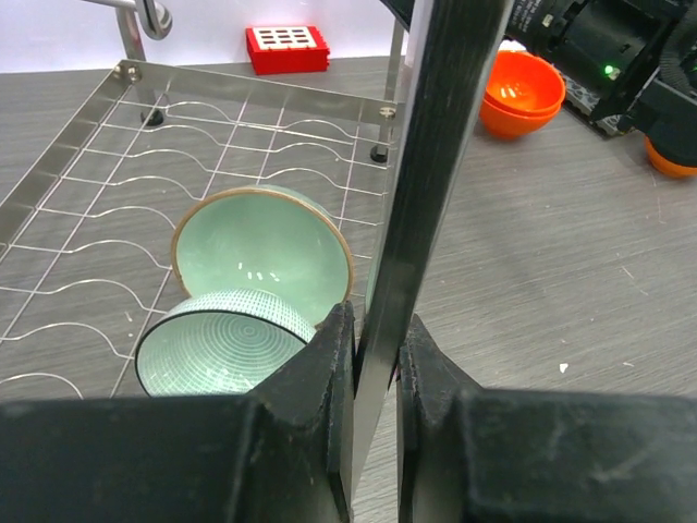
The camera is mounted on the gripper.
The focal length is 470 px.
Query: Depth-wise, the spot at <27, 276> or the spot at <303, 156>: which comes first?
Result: the spot at <27, 276>
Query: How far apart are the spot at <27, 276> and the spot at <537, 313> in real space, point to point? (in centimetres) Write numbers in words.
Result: forty-five centimetres
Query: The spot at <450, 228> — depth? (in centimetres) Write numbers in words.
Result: forty-nine centimetres
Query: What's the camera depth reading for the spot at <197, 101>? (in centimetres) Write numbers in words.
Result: fifty-eight centimetres
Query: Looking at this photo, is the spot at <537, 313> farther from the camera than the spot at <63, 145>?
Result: nope
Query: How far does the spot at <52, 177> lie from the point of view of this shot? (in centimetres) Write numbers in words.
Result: forty-eight centimetres
